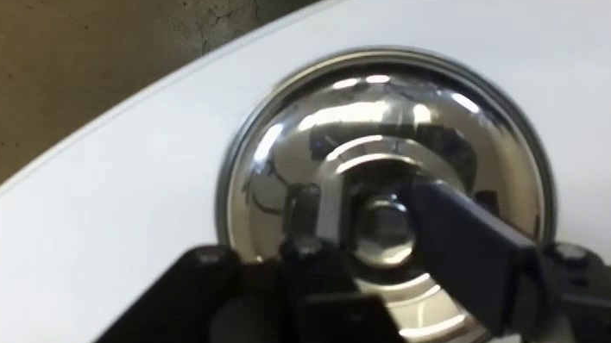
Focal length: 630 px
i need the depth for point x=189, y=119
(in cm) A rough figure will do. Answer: 18 cm
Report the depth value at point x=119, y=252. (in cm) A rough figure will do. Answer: 19 cm
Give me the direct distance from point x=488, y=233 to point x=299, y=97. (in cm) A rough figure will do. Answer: 6 cm
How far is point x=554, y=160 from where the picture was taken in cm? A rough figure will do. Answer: 17 cm
